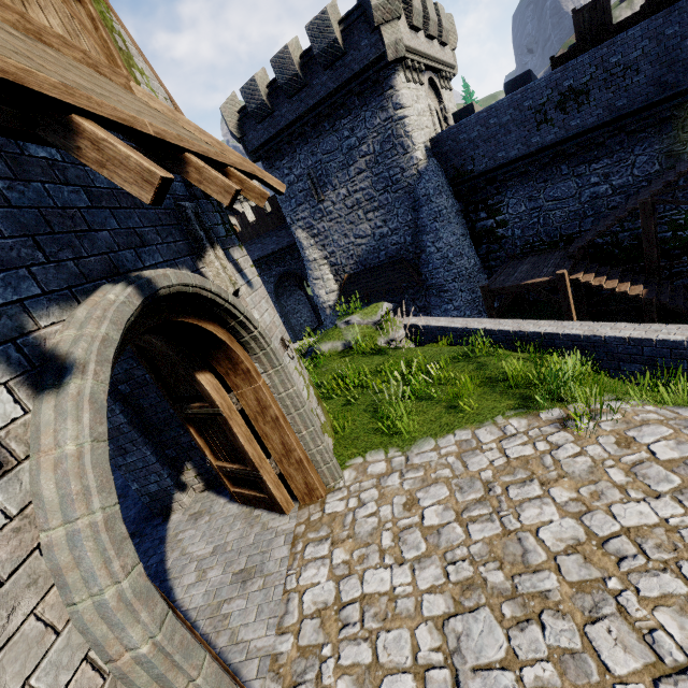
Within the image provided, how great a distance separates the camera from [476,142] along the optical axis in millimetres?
16766

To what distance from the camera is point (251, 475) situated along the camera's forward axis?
17.1 ft

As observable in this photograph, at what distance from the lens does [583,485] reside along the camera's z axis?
3957mm

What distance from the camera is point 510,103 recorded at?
50.0 ft

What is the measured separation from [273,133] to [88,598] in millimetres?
22691

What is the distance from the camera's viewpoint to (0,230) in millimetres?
2035

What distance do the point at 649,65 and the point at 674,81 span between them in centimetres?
102

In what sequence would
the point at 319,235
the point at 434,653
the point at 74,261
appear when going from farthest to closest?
the point at 319,235 → the point at 434,653 → the point at 74,261

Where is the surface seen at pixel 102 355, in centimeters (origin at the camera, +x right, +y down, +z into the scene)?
(-145, 7, 207)

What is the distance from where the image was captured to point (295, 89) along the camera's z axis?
58.3 ft

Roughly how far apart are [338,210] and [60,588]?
839 inches

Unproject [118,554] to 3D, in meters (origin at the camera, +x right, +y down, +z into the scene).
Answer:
(-1.13, 1.05, 1.73)

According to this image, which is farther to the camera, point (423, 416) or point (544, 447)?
point (423, 416)

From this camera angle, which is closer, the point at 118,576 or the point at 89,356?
the point at 118,576

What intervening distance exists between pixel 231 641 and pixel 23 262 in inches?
172

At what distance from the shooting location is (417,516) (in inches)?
176

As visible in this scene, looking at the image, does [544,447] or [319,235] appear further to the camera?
[319,235]

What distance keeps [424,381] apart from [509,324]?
300 cm

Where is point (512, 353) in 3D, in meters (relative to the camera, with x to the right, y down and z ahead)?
(3.63, 0.20, 7.42)

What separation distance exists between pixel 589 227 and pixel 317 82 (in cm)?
1505

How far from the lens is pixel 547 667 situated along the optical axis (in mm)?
2746

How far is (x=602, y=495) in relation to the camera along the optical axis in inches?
149

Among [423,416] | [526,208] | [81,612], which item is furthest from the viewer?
[526,208]
